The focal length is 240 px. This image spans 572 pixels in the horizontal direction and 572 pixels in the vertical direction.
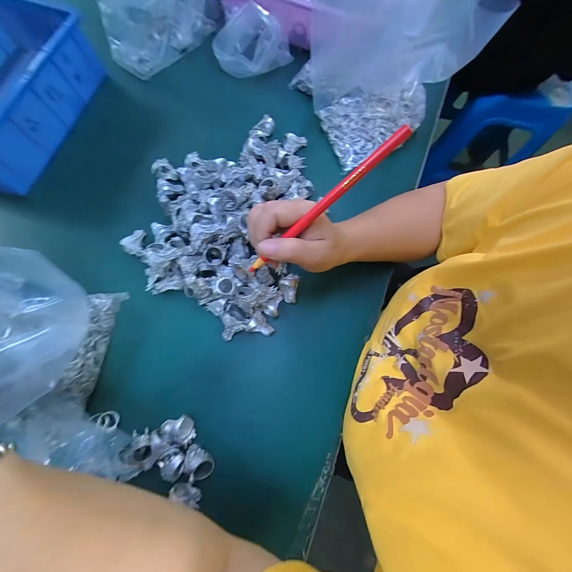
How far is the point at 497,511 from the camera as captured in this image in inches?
4.34

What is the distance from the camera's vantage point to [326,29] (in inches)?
14.57

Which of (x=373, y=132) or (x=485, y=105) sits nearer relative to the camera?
(x=373, y=132)

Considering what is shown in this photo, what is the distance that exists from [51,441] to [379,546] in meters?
0.336

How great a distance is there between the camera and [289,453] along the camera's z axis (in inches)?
11.75

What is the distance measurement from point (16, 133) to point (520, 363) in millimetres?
614

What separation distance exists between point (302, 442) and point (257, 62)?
1.932 feet

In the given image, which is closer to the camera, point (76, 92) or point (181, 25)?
point (76, 92)

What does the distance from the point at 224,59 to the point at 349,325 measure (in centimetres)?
49.4

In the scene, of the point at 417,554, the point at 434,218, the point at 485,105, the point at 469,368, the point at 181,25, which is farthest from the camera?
the point at 485,105

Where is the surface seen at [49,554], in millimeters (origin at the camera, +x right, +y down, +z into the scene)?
(-124, 141, 128)

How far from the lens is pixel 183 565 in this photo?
0.505 ft

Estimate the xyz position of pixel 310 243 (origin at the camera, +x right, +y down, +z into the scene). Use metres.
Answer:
(0.022, -0.039, 0.221)

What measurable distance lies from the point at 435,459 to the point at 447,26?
0.412 meters

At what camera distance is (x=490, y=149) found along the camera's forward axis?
1009 millimetres

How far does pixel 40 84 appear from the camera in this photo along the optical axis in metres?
0.354

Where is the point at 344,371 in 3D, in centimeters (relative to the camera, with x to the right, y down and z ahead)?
(7.7, 11.3, 32.1)

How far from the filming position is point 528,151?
0.836 metres

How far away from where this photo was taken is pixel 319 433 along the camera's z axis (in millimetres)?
304

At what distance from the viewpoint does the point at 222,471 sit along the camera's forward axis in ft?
0.937

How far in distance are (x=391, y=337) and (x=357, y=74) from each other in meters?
0.383

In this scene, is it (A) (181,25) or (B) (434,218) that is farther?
(A) (181,25)

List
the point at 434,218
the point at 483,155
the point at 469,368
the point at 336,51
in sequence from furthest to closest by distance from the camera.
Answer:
the point at 483,155 → the point at 336,51 → the point at 434,218 → the point at 469,368
